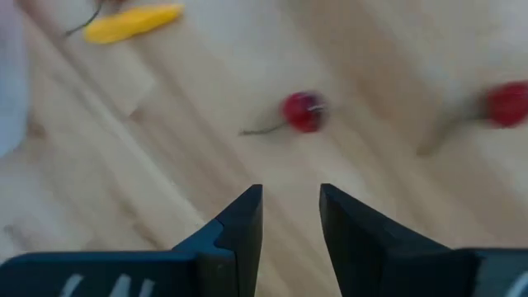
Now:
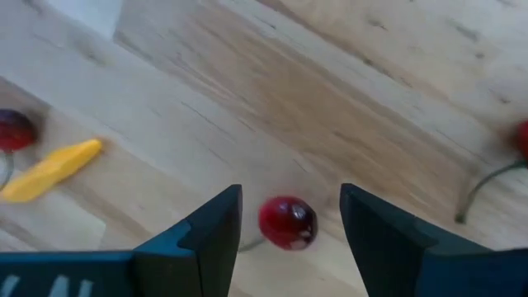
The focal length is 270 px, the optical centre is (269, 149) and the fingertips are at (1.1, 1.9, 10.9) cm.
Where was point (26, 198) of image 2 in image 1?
[102, 41]
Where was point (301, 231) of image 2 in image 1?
[311, 120]
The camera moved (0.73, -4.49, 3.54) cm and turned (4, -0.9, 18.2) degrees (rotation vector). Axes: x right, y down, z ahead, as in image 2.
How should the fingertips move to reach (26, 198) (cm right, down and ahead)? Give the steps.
Match in image 1: (102, 41)
Lens distortion: small
With the camera's turn undone = (102, 41) rotated by (-4, 0.9, -18.2) degrees = (89, 118)
Disparity in y = 118 − 198 = -80 px
Pixels from centre = 118 − 149 = -31 px
Depth = (focal length × move down − pixels from centre × move ahead) ÷ disparity = (270 × (-4.49) − (-31) × 3.54) ÷ (-80) = (-1212.3 − (-109.74)) ÷ (-80) = -1102.56 ÷ (-80) = 13.8 cm
Right of the camera ≈ -12.6 cm
Down from the camera ≈ 2.5 cm
Offset = (right, down, depth) − fingertips = (-12.6, 2.5, 13.8) − (1.1, 1.9, 10.9) = (-13.7, 0.6, 2.9) cm
Between the fingers? no
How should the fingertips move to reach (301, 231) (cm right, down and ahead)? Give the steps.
Match in image 1: (311, 120)
Lens distortion: small
With the camera's turn undone = (311, 120) rotated by (-4, 0.9, -18.2) degrees = (307, 126)
Disparity in y = 126 − 231 = -105 px
Pixels from centre = 126 − 149 = -23 px
Depth = (focal length × move down − pixels from centre × move ahead) ÷ disparity = (270 × (-4.49) − (-23) × 3.54) ÷ (-105) = (-1212.3 − (-81.42)) ÷ (-105) = -1130.88 ÷ (-105) = 10.8 cm
Right of the camera = (x − centre x) × depth ÷ focal length = (301 − 269) × 10.8 ÷ 270 = 1.3 cm
Down from the camera = (y − centre y) × depth ÷ focal length = (231 − 149) × 10.8 ÷ 270 = 3.3 cm
Offset = (right, down, depth) − fingertips = (1.3, 3.3, 10.8) − (1.1, 1.9, 10.9) = (0.2, 1.4, -0.1) cm
Between the fingers? maybe
